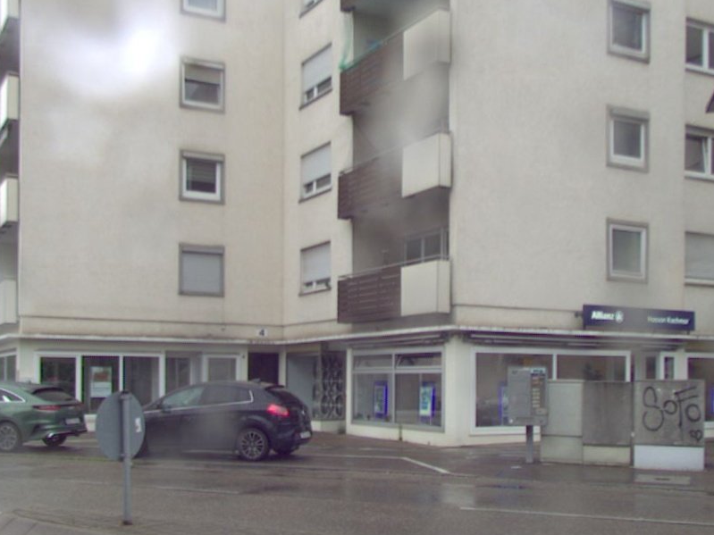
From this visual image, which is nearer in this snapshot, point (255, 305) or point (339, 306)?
point (339, 306)

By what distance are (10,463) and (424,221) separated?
1231 cm

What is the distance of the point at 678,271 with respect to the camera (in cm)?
2375

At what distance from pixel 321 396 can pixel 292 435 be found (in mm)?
11414

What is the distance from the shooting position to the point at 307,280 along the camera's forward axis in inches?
1056

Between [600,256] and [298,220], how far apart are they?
9316 mm

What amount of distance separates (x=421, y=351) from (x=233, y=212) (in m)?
9.07

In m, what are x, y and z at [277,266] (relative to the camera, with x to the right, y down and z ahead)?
(-2.50, -0.01, 28.09)

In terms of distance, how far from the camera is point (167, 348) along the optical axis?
25.9 m

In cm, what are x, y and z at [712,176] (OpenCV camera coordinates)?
(952, -232, 2499)

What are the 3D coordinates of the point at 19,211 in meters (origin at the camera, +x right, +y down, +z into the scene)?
(-9.32, -1.51, 24.42)

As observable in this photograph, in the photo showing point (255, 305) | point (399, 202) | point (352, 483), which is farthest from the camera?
point (255, 305)

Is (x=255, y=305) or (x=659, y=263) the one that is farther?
(x=255, y=305)

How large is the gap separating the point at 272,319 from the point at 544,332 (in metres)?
9.87

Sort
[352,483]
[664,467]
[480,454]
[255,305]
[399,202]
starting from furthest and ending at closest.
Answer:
[255,305] > [399,202] > [480,454] > [664,467] > [352,483]

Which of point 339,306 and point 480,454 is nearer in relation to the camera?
point 480,454

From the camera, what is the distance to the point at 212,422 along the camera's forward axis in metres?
16.4

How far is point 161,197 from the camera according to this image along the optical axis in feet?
86.6

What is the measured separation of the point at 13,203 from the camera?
80.1ft

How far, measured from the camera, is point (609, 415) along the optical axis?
15596 millimetres

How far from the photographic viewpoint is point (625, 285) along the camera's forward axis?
22860mm

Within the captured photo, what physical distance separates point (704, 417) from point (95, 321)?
16573 mm

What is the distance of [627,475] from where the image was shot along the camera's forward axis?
50.1ft
